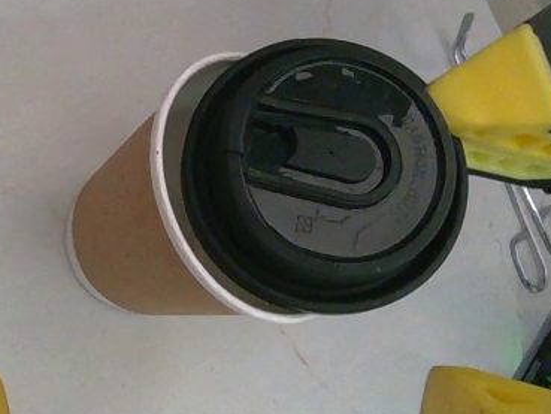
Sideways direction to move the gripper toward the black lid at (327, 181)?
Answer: Right
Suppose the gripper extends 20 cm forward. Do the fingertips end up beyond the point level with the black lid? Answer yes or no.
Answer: Yes
